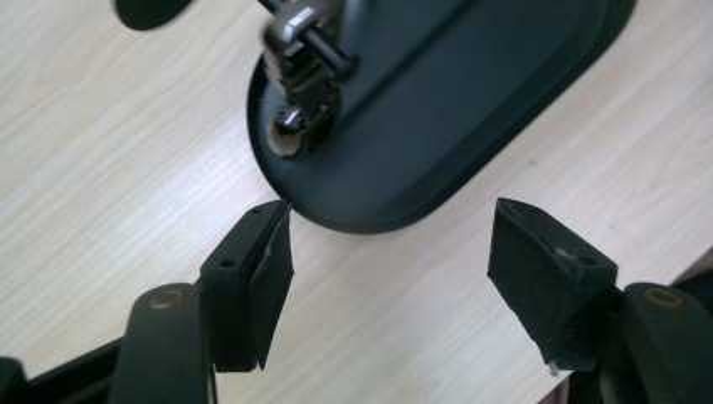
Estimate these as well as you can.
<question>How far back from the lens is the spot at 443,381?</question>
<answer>28.1 cm</answer>
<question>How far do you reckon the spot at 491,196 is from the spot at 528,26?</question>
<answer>12.6 cm</answer>
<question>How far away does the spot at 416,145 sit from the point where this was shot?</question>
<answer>26.4 cm</answer>
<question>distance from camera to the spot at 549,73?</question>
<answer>26.7 cm</answer>
